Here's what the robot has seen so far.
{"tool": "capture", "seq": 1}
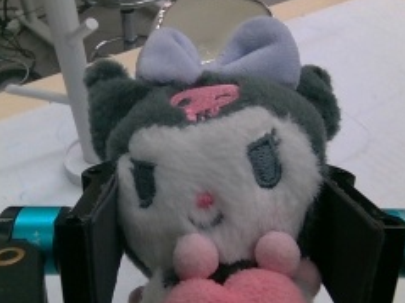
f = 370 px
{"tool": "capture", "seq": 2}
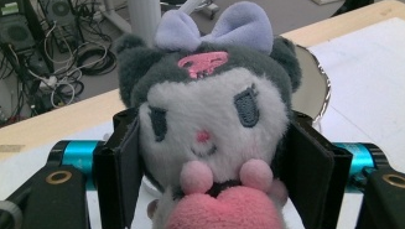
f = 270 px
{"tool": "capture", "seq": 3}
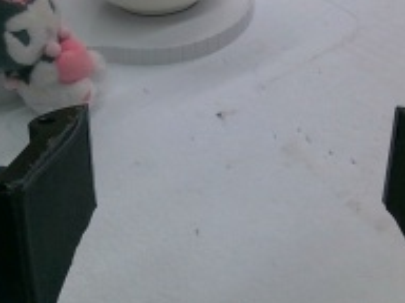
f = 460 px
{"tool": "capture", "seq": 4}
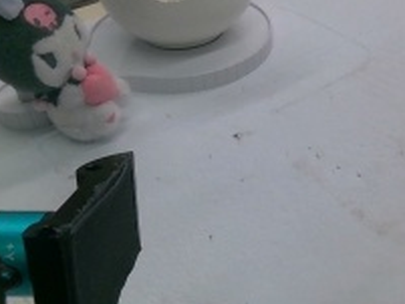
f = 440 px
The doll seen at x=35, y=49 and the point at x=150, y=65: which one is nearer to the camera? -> the doll seen at x=35, y=49
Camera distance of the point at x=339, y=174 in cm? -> 27.6 cm
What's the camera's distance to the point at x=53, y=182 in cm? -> 29.2 cm
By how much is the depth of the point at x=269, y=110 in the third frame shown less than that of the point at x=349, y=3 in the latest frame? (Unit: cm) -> 15.0 cm
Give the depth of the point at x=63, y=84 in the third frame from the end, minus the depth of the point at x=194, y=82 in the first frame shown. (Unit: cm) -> 126.0 cm
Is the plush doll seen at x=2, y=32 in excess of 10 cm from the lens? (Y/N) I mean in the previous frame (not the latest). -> Y
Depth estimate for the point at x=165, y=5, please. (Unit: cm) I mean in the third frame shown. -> 33.6 cm
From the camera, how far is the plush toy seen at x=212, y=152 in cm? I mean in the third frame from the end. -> 8.2 cm
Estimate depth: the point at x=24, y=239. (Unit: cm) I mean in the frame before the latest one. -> 7.2 cm
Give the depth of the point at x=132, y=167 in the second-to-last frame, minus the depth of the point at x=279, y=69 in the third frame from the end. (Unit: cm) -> 18.2 cm
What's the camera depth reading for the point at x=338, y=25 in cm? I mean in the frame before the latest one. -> 37.0 cm
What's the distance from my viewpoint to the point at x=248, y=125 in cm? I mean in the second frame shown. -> 8.3 cm
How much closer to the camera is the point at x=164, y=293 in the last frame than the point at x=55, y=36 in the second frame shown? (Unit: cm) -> 119.1 cm
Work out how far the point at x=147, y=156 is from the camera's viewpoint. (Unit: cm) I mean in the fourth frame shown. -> 30.3 cm
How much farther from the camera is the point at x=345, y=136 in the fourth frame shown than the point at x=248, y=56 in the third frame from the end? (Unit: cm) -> 20.9 cm
